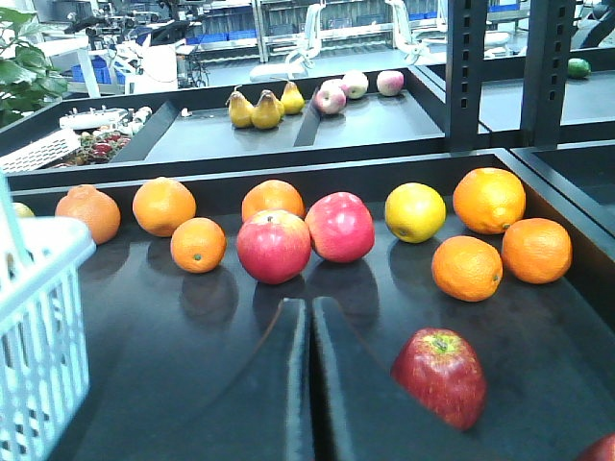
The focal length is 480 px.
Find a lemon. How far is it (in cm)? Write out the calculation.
Position in the image: (415, 208)
Edges: (384, 212), (445, 212)
Apparent size = 445 − 384 = 61 px
Real size ≈ 8.0 cm
Depth = focal length × real size ÷ apparent size = 480 × 8.0 ÷ 61 = 63.0 cm
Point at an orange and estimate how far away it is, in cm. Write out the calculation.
Position in the image: (536, 245)
Edges: (536, 218), (536, 282)
Apparent size = 282 − 218 = 64 px
Real size ≈ 7.3 cm
Depth = focal length × real size ÷ apparent size = 480 × 7.3 ÷ 64 = 54.8 cm
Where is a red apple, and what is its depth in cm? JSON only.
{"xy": [436, 367], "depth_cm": 36.2}
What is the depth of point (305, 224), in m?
0.616
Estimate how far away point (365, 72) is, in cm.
146.8
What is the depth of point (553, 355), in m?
0.456
